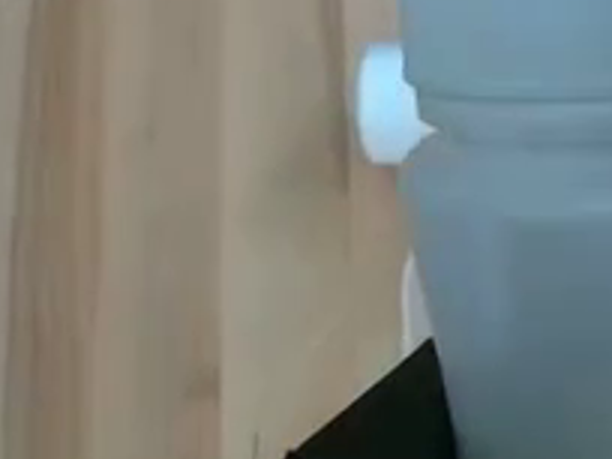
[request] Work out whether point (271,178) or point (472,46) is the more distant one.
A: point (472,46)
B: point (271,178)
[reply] B
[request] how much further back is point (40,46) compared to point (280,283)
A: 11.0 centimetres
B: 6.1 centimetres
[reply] B
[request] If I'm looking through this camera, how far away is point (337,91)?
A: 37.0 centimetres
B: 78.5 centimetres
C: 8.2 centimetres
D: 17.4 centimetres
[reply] A
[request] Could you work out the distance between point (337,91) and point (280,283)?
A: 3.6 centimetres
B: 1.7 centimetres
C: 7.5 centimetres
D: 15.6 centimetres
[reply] C
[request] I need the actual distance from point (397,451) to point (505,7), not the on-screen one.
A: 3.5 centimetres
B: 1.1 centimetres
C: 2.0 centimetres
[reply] A
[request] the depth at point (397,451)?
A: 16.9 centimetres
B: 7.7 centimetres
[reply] B
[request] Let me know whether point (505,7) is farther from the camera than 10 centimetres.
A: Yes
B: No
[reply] B
